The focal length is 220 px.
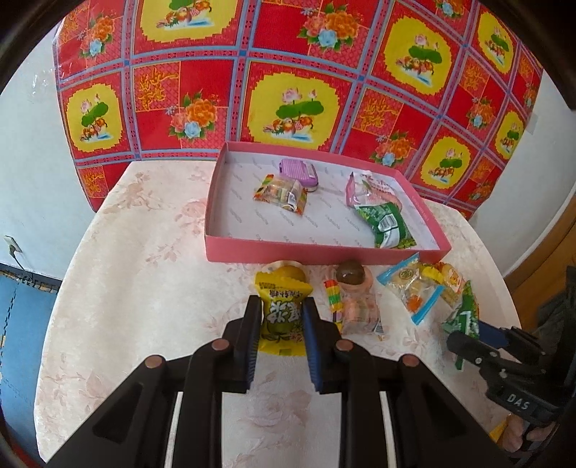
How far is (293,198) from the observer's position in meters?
0.230

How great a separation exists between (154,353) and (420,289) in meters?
0.239

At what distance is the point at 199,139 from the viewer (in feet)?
0.869

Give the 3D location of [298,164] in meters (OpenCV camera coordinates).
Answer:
(0.027, -0.106, 0.279)

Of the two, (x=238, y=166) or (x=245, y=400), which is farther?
(x=238, y=166)

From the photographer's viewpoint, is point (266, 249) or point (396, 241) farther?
point (396, 241)

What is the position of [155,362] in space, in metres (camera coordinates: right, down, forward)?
(-0.045, 0.043, 0.063)

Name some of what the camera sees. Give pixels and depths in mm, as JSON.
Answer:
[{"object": "purple tin", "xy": [299, 171], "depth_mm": 267}, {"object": "small yellow snack packet", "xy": [283, 317], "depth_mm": 112}, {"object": "candy pack", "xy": [283, 193], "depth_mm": 230}]

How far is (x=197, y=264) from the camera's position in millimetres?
179

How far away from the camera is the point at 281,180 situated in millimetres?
236

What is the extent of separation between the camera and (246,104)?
9.22 inches

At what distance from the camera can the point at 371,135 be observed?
272mm

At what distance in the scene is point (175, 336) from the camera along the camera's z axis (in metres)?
0.137

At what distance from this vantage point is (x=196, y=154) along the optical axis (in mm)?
282

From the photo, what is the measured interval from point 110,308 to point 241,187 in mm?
192

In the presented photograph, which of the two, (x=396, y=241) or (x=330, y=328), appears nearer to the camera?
(x=330, y=328)

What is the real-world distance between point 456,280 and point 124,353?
0.334 meters

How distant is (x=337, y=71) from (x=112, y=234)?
12.39 inches
